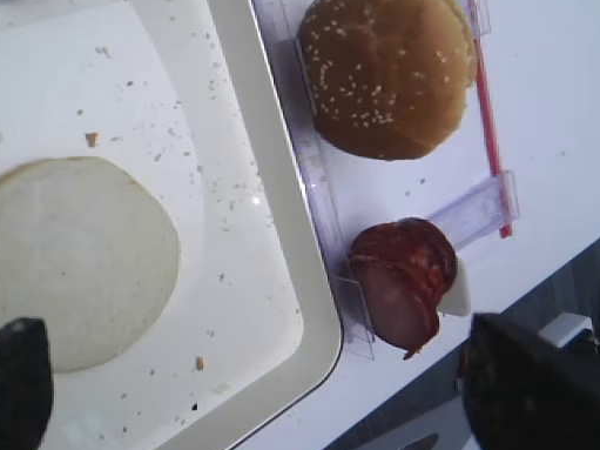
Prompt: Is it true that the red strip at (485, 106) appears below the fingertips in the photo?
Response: No.

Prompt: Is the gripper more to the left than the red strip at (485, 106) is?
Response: Yes

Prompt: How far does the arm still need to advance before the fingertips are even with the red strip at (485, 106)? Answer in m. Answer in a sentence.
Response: Moving straight along its axis, the tool tip reaches the level of the red strip at (485, 106) after 0.301 m.

